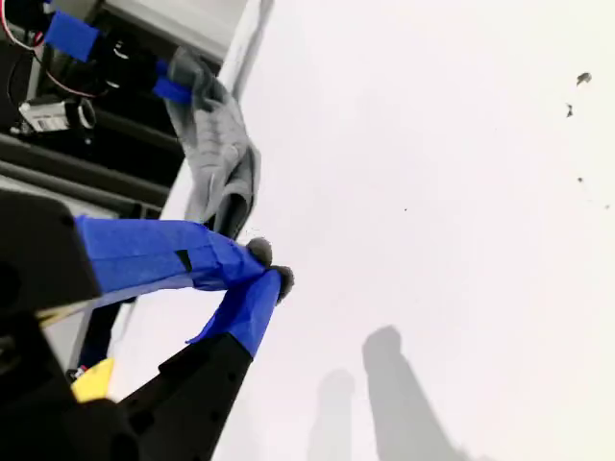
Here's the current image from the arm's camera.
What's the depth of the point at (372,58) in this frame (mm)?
Around 228 millimetres.
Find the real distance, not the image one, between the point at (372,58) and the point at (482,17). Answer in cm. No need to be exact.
Around 8 centimetres.
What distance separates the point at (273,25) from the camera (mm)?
Around 449 millimetres.
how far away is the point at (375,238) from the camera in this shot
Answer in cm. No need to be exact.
Around 18 centimetres.
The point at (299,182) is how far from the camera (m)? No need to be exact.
Around 0.27 metres.
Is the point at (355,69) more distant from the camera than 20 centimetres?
Yes.
